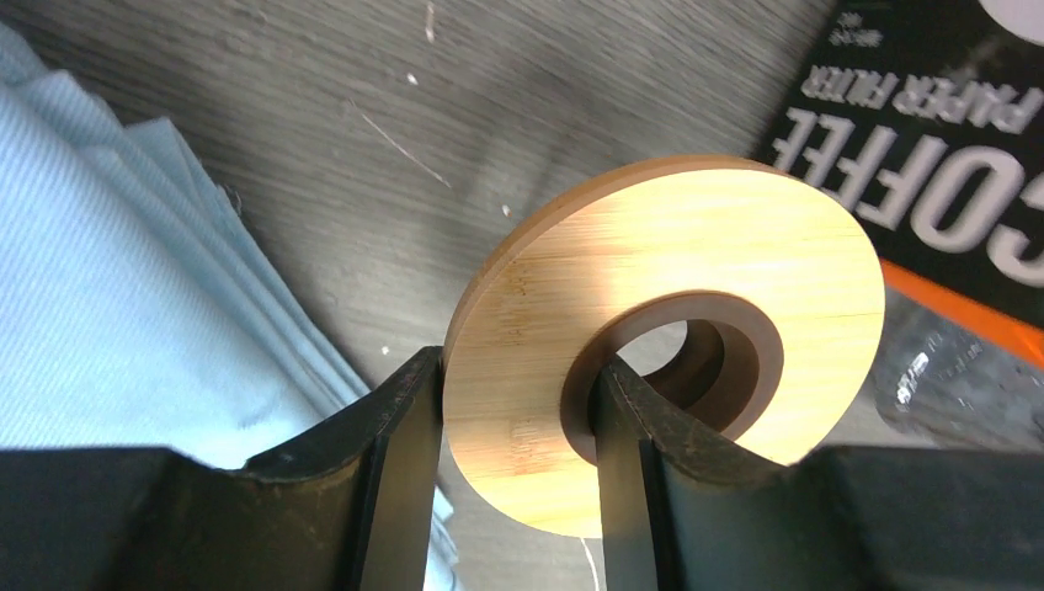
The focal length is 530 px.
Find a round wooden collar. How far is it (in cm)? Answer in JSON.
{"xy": [693, 239], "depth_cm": 11.6}
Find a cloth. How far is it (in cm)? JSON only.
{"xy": [164, 347], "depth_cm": 13.1}
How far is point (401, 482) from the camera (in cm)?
9.5
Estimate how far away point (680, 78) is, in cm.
19.3
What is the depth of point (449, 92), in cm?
17.4
